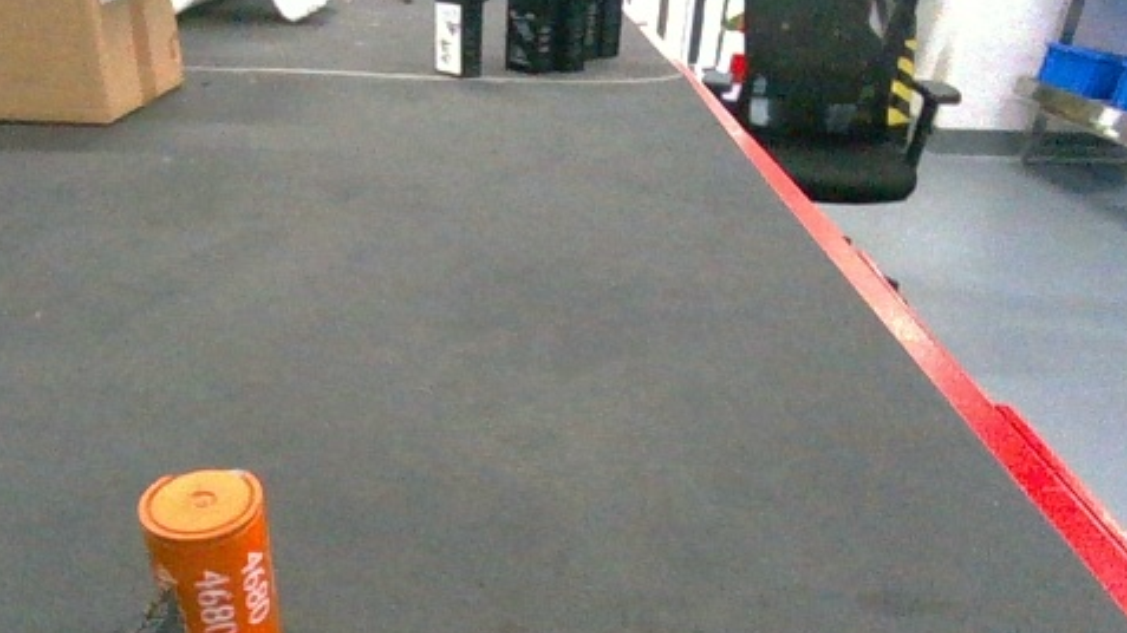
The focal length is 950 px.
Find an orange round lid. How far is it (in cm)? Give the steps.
Location: (197, 506)
Endpoints: (140, 505), (256, 505)
Apparent span = 256 - 140 = 116 px
True span ~ 4.2 cm
Distance = focal length * true span / apparent span = 950 * 4.2 / 116 = 34.4 cm
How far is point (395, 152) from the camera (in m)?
1.058
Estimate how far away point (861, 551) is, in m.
0.462
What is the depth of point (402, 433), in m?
0.547
